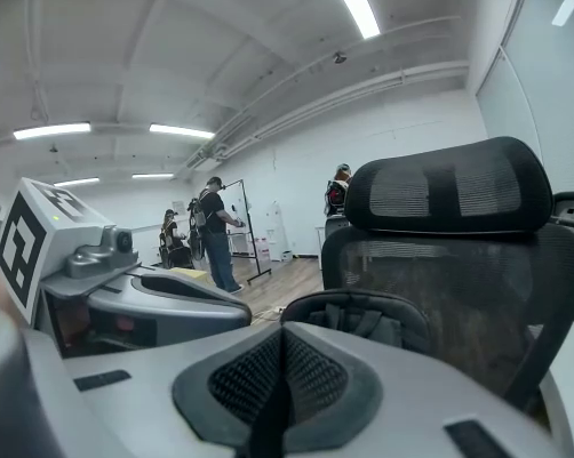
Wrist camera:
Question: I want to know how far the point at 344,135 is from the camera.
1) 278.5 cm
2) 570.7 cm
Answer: 1)

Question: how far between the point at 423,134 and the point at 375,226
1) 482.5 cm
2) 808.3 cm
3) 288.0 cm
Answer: 3)

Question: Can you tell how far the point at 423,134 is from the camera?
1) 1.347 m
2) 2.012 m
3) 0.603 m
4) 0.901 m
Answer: 2)

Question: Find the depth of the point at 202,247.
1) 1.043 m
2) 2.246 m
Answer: 2)

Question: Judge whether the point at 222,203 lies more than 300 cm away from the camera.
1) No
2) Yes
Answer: 1)

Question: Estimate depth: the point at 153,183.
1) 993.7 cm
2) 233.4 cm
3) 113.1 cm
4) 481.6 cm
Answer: 4)

